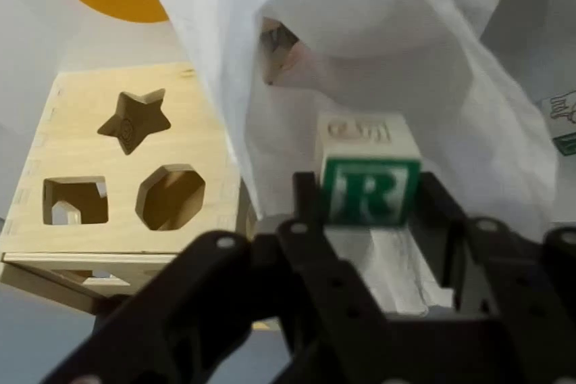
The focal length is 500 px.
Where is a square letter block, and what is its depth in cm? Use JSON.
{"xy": [367, 151], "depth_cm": 14.9}
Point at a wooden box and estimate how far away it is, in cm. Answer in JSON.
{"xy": [129, 180], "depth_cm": 28.0}
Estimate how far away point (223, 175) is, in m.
0.266
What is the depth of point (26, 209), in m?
0.285
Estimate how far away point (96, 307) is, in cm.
34.2
